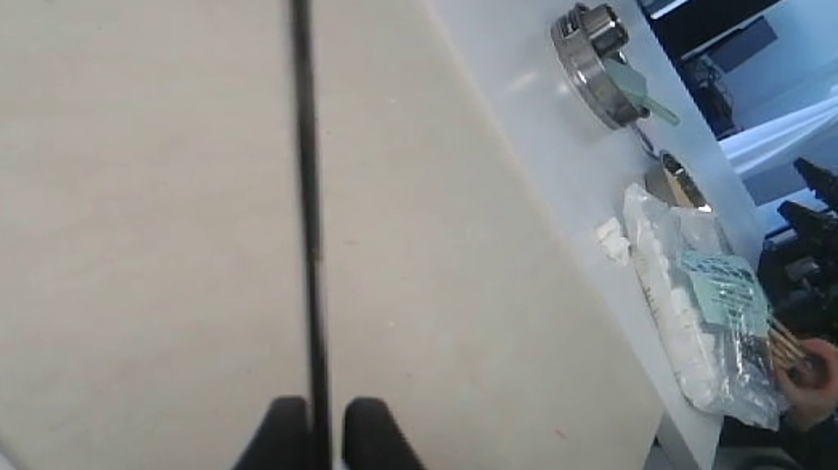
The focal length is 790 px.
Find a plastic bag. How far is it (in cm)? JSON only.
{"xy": [703, 294], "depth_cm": 91.2}
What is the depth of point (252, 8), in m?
0.583
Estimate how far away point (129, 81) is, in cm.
43.7
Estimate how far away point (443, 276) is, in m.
0.602
